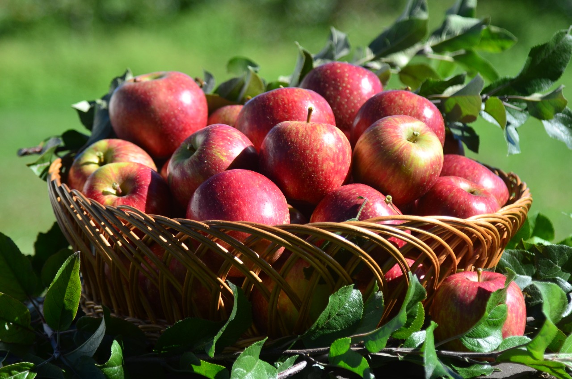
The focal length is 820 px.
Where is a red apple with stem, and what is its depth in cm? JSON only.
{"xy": [158, 111], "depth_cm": 71.1}
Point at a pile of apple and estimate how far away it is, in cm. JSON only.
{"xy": [283, 155], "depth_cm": 59.2}
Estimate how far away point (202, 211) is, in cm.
56.5
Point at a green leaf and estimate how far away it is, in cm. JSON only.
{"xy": [63, 295], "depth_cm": 53.0}
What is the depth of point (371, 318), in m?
0.51
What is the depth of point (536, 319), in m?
0.59
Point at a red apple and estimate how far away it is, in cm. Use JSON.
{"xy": [280, 111], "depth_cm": 64.8}
